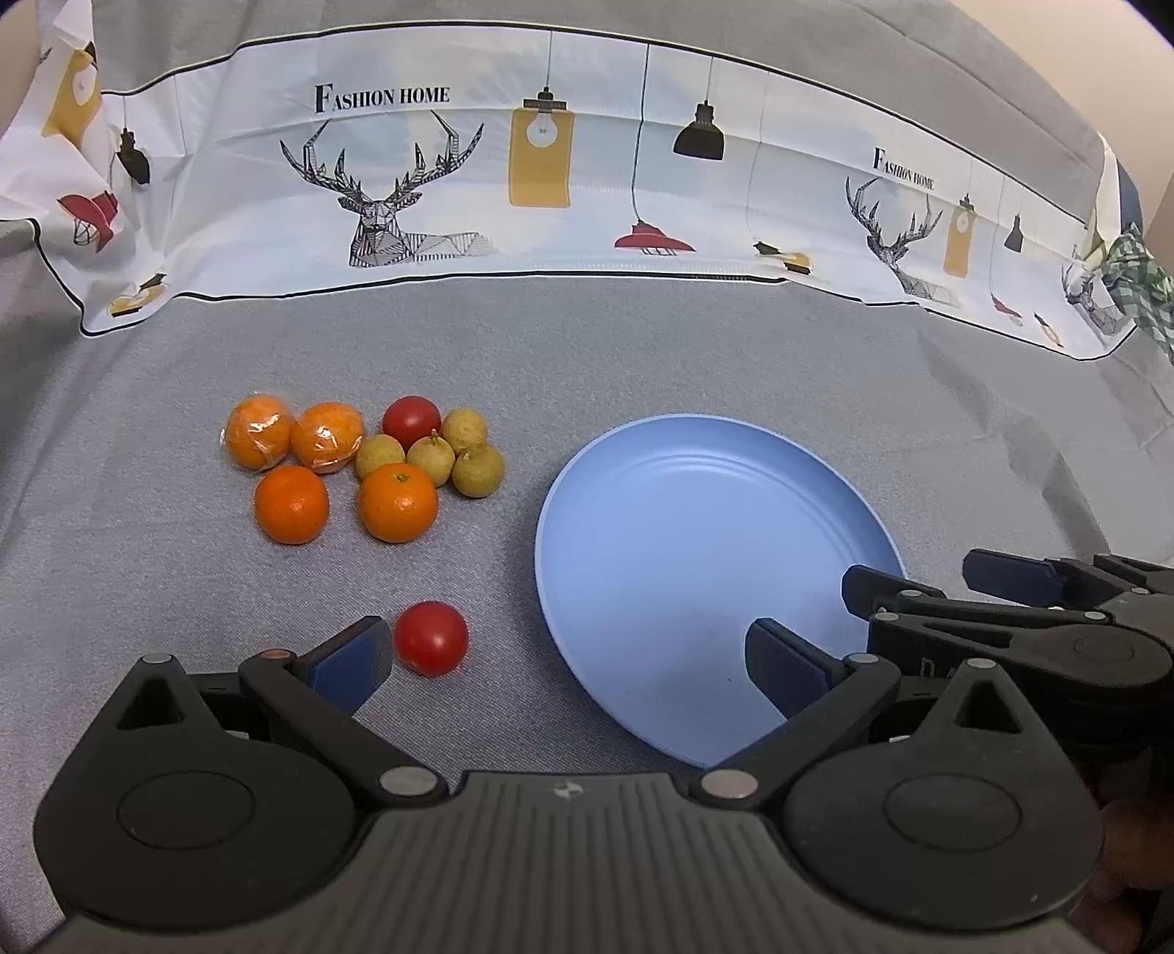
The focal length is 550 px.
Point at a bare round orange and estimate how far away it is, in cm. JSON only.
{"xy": [397, 494], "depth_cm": 24.1}
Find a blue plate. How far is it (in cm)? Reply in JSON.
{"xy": [682, 528], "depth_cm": 27.9}
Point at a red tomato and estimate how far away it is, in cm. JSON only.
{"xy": [430, 637], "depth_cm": 20.6}
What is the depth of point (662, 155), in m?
0.478
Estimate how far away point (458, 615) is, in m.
0.220
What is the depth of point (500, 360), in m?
0.345
